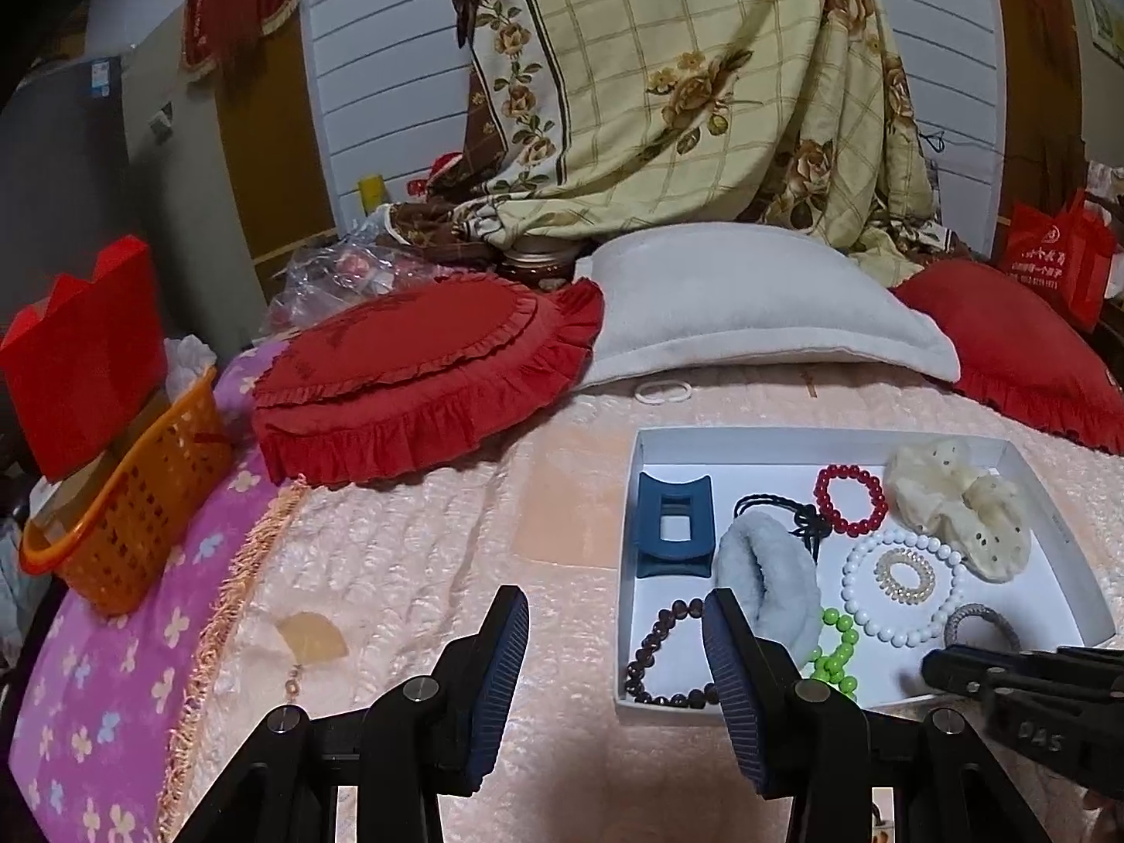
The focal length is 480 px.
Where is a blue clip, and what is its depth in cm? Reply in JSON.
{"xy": [659, 500], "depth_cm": 30.5}
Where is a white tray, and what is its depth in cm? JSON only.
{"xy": [775, 462], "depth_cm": 35.9}
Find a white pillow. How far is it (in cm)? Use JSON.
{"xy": [694, 294], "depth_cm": 41.7}
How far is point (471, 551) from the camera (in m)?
0.31
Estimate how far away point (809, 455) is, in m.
0.35
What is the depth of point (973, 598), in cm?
24.5
